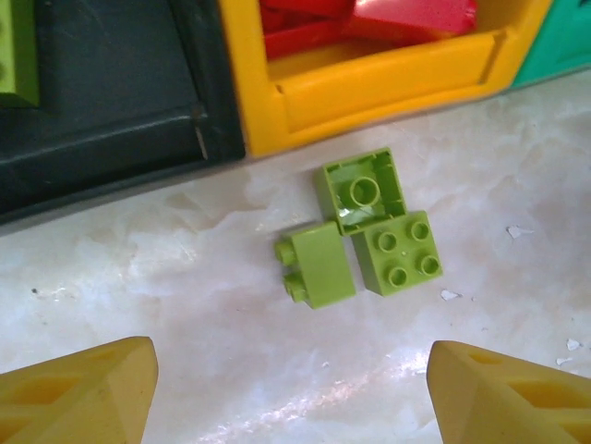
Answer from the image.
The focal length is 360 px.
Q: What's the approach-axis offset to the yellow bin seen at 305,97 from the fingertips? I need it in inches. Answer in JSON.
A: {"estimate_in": 2.7}
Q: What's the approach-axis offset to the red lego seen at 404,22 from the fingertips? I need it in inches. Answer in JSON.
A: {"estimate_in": 2.8}
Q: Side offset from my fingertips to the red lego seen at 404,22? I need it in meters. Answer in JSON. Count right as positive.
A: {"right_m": 0.038}
